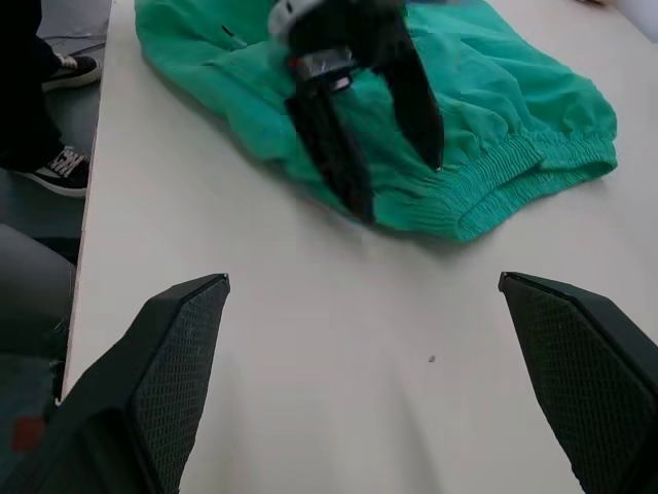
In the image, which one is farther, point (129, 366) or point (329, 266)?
point (329, 266)

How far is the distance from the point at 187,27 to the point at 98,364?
24.6cm

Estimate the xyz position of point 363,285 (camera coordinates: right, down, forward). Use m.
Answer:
(0.019, 0.019, 0.206)

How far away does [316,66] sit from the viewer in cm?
19.4

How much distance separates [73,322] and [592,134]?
0.388 m

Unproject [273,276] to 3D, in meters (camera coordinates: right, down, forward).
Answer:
(-0.025, 0.013, 0.193)

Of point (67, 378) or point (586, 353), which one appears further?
point (67, 378)

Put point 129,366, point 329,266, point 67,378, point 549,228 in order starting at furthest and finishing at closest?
1. point 549,228
2. point 329,266
3. point 67,378
4. point 129,366

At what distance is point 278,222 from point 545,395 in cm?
15.2

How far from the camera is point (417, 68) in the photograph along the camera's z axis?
205 mm

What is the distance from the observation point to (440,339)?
0.202 meters

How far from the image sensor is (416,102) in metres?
0.215

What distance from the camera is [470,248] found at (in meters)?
0.242

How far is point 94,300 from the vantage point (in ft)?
0.536

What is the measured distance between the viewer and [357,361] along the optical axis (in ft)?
0.598

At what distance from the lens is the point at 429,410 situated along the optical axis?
0.591ft

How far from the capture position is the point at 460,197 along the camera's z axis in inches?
9.53

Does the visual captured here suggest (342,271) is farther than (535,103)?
No

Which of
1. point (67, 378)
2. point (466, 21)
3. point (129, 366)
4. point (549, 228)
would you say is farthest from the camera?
point (466, 21)

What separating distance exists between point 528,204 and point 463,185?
0.067 metres

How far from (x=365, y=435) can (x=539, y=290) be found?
0.110 m

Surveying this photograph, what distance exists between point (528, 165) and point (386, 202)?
0.394 ft

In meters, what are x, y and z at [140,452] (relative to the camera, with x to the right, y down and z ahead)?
(-0.027, 0.029, 0.058)
